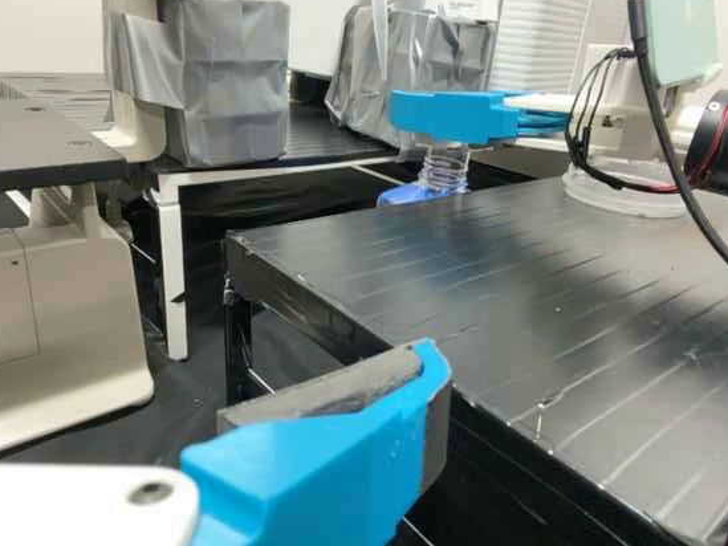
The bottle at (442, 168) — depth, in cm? 43.6
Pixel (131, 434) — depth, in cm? 37.8
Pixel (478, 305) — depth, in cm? 25.7
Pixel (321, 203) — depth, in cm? 82.5
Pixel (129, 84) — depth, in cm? 37.1
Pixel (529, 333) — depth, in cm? 23.8
